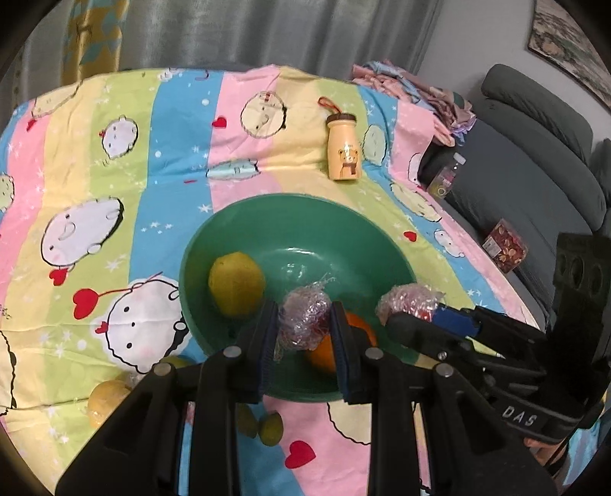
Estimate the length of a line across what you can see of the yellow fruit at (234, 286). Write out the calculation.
Physical size ~ 5.3 cm
Edge pixels: (211, 297), (263, 273)
Size in the image = sqrt((263 - 211)**2 + (297 - 273)**2) = 57 px
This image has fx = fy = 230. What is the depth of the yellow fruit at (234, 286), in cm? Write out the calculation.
Distance from the camera = focal length * physical size / size in the image = 230 * 5.3 / 57 = 21.4 cm
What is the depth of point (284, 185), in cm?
40.6
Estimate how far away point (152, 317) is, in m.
0.190
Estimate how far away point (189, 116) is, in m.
0.324
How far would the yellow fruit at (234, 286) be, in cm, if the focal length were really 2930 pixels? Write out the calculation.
Distance from the camera = focal length * physical size / size in the image = 2930 * 5.3 / 57 = 272.4 cm
